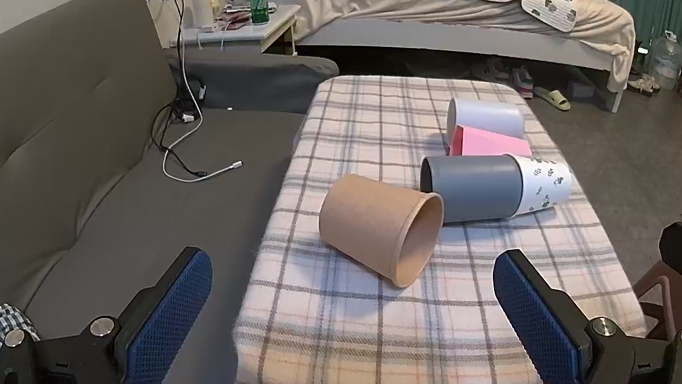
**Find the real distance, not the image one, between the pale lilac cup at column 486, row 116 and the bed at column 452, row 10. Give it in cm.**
The segment joining the pale lilac cup at column 486, row 116 and the bed at column 452, row 10 has a length of 127.5 cm.

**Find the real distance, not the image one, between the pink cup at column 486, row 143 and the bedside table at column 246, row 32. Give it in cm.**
The segment joining the pink cup at column 486, row 143 and the bedside table at column 246, row 32 has a length of 102.4 cm.

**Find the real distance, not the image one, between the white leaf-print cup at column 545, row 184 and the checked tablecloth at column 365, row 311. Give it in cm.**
The segment joining the white leaf-print cup at column 545, row 184 and the checked tablecloth at column 365, row 311 has a length of 23.4 cm.

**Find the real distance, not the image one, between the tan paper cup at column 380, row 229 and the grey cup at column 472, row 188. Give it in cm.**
The segment joining the tan paper cup at column 380, row 229 and the grey cup at column 472, row 188 has a length of 11.7 cm.

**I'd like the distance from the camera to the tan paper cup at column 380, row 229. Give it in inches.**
From the lens, the tan paper cup at column 380, row 229 is about 11.1 in away.

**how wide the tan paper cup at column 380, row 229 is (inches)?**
The breadth of the tan paper cup at column 380, row 229 is about 3.0 in.

